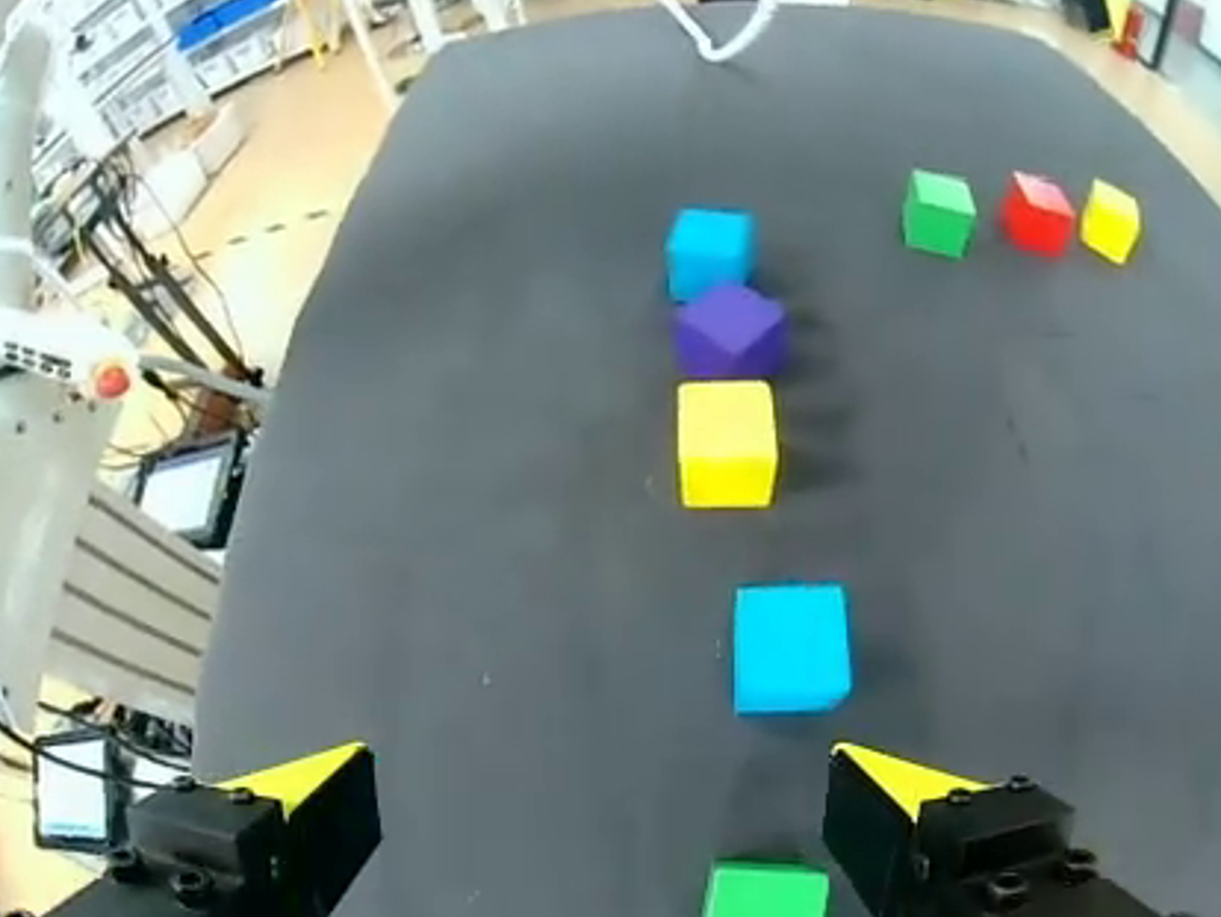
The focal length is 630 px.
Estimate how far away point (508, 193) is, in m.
0.315
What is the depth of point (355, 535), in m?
0.226
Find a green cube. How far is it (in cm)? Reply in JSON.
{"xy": [765, 912], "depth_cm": 13.0}
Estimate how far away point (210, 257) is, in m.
1.724
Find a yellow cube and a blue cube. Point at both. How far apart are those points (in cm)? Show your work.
Yellow cube: at (726, 452), depth: about 18.7 cm
Blue cube: at (791, 629), depth: about 16.1 cm
Difference across the image: about 5.2 cm
Depth difference = 18.7 - 16.1 = 2.6 cm
Straight-line distance = sqrt(difference across the image^2 + depth difference^2) = sqrt(5.2^2 + 2.6^2) = 5.8 cm
